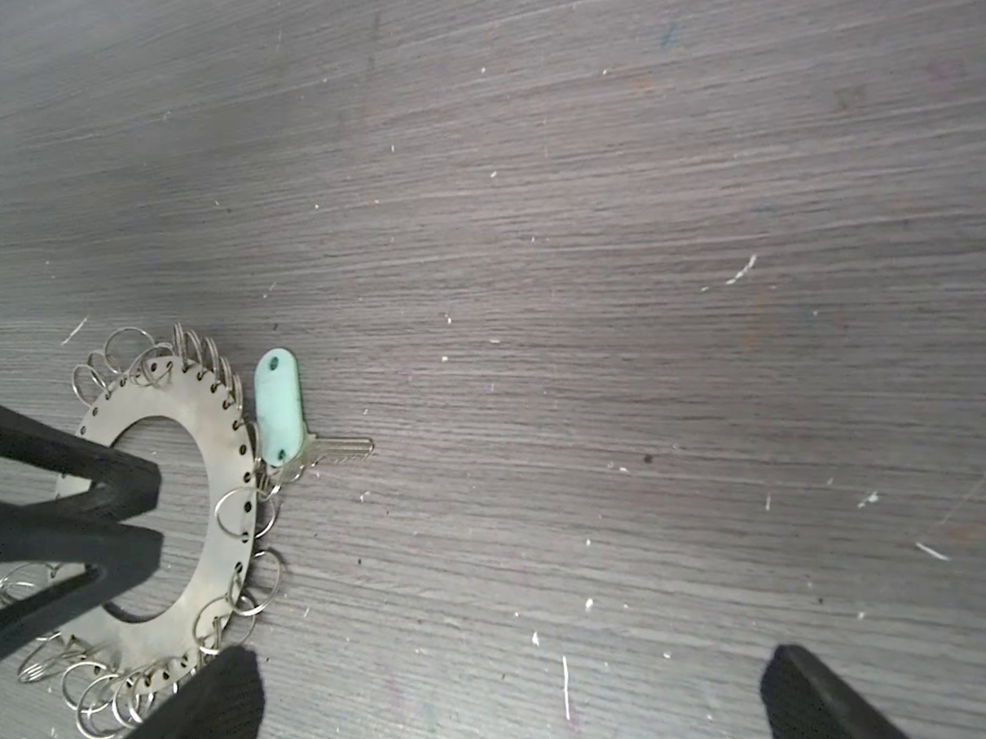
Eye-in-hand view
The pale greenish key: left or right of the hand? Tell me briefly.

To reach the pale greenish key, the hand has to go left.

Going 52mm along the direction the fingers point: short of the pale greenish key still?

yep

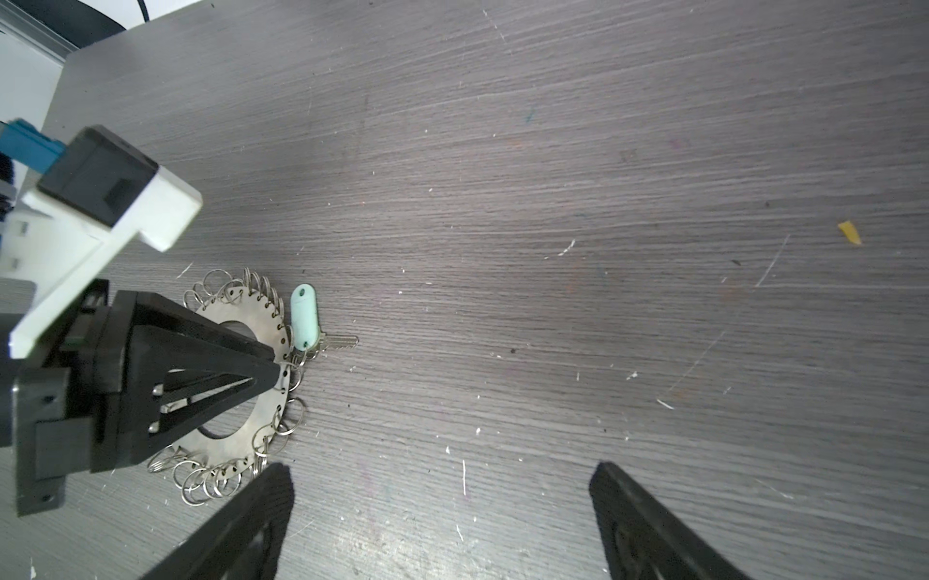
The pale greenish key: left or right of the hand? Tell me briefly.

To reach the pale greenish key, the hand has to go left.

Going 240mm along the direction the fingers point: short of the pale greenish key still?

nope

